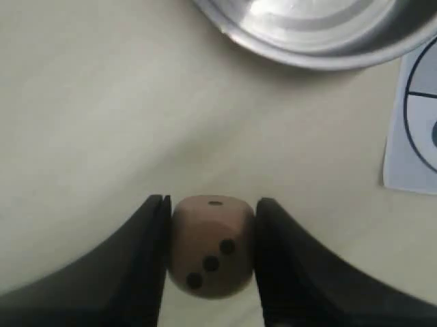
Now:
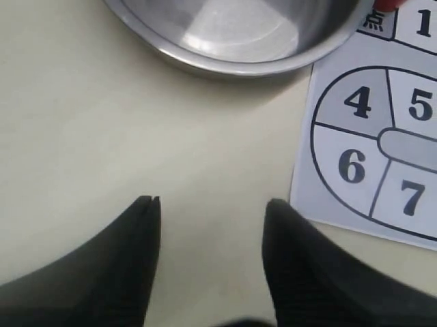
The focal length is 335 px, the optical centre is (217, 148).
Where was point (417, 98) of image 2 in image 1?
out of view
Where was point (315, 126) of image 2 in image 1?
[409, 95]
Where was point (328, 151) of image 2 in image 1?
[421, 119]
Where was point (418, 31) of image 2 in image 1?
out of view
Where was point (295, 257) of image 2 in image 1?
on the gripper
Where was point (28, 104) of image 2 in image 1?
[130, 102]
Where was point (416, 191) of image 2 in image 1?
out of view
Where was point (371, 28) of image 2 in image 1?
out of view
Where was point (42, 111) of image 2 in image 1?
[144, 108]
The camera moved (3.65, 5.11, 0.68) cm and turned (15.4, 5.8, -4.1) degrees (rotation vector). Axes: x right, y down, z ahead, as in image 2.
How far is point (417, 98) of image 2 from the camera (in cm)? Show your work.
In image 1: out of view, so can't triangulate
Depth by eye ≈ 24.6 cm
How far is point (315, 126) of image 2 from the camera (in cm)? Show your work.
In image 1: (409, 95)
Lens distortion: small
Corrected for the turn = (409, 95) rotated by (-15.4, -5.8, 4.1) degrees = (366, 198)
Disparity in y = 198 - 126 = 72 px
Pixels from centre = 198 - 148 = 50 px
Depth = (focal length * move down - pixels from centre * move ahead) / disparity = (335 * 5.11 - 50 * 0.68) / 72 = (1711.85 - 34) / 72 = 1677.85 / 72 = 23.3 cm
